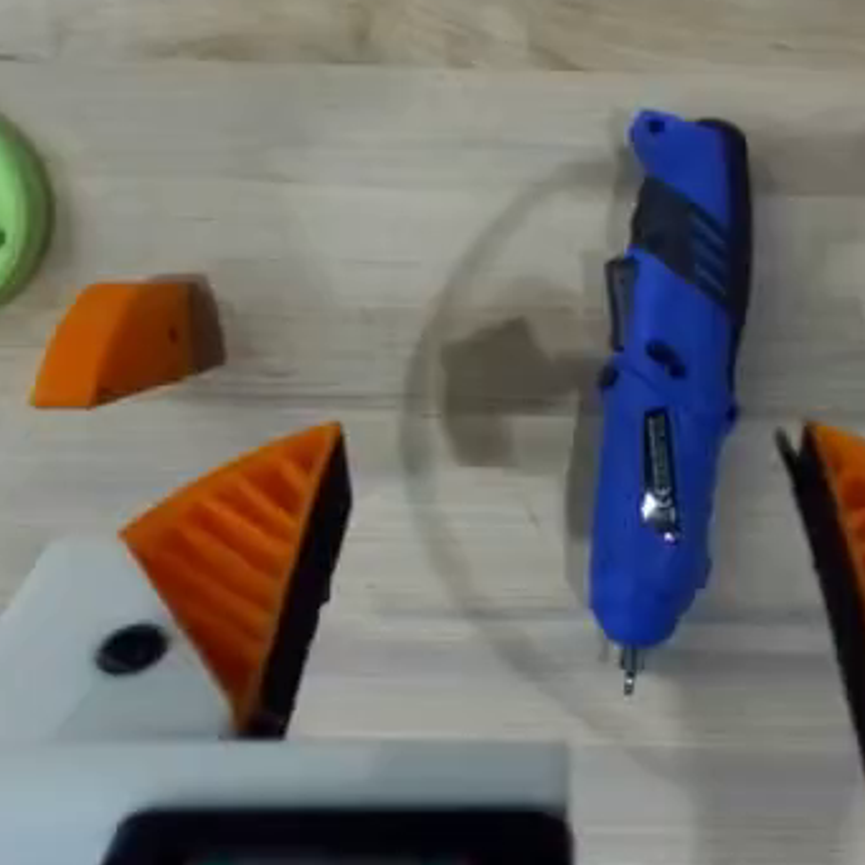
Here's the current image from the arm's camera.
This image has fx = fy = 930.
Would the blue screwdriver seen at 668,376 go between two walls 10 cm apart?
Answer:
yes
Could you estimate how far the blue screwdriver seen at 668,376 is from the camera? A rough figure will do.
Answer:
34 cm
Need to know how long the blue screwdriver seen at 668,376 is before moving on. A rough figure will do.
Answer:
20 cm
